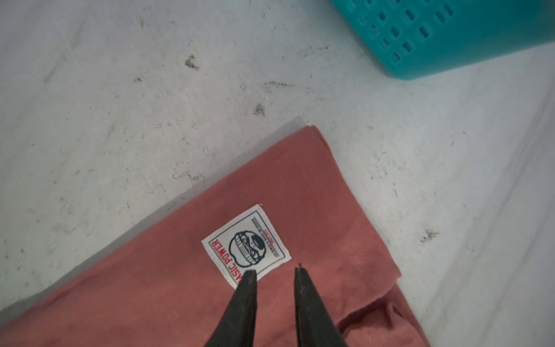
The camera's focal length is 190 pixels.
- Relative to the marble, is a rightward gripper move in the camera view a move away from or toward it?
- away from
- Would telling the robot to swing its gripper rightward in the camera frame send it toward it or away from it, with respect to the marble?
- away from it
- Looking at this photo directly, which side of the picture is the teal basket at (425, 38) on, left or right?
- right
